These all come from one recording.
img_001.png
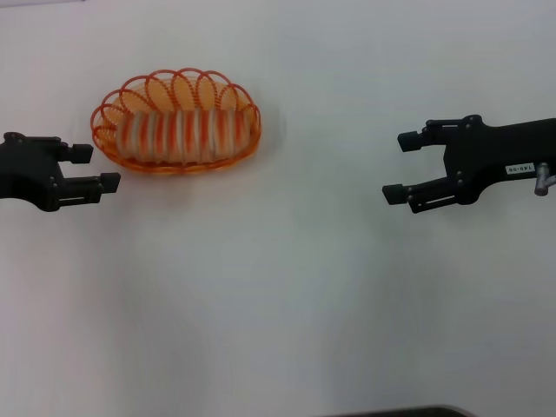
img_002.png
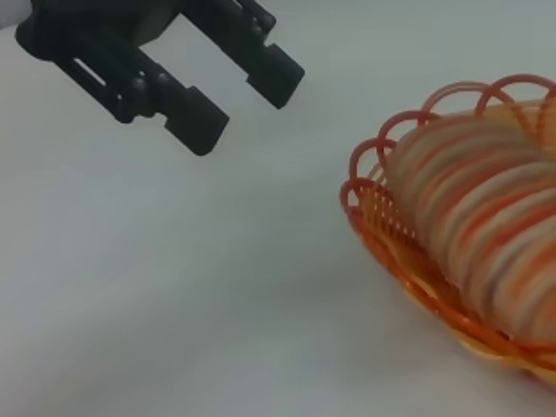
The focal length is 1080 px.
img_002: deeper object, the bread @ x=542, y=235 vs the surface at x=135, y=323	the surface at x=135, y=323
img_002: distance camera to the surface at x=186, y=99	15 in
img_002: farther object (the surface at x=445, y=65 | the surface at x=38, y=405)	the surface at x=445, y=65
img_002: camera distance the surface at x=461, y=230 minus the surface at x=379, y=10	-12 in
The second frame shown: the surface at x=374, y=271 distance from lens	18 in
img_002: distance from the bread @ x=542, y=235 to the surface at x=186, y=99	5 in
